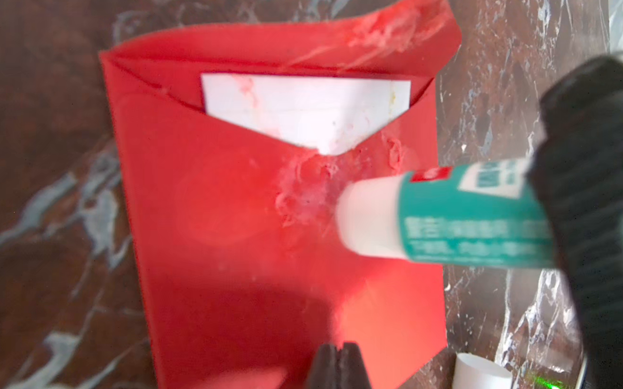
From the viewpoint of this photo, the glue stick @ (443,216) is 0.070 m away.
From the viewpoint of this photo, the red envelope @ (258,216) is 0.081 m away.
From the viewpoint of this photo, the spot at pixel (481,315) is 0.169 m away.
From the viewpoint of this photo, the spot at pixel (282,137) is 0.083 m away.
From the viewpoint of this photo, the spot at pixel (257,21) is 0.080 m away.
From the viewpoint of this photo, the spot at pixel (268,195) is 0.082 m away.
